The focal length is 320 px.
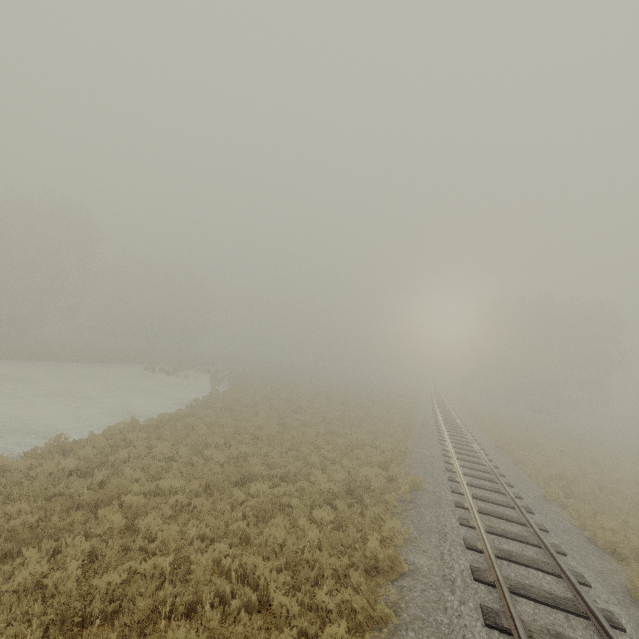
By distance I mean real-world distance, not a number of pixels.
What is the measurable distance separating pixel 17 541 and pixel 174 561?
2.89m

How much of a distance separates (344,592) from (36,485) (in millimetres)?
7428

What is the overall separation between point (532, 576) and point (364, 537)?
3712 mm

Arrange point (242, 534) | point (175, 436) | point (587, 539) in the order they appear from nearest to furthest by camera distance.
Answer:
1. point (242, 534)
2. point (587, 539)
3. point (175, 436)

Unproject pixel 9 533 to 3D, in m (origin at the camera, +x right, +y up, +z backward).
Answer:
(-5.95, -4.11, -6.13)

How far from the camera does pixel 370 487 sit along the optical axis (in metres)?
11.9

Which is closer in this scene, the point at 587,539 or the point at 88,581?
the point at 88,581

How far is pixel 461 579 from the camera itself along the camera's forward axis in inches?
257

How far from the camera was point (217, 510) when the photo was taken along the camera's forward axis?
7.98 m

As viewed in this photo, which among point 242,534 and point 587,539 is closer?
point 242,534

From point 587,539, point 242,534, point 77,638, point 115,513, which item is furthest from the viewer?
point 587,539

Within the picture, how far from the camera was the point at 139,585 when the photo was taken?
5.66m

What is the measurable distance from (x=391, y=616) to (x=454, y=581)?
1.86 m

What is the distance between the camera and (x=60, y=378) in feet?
80.8

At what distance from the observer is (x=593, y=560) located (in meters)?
8.38

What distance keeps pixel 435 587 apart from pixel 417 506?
3.71 metres

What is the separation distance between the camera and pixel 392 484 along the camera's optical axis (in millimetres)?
12242

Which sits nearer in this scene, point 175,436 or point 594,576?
point 594,576

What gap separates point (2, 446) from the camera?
441 inches

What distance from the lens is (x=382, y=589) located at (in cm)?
642
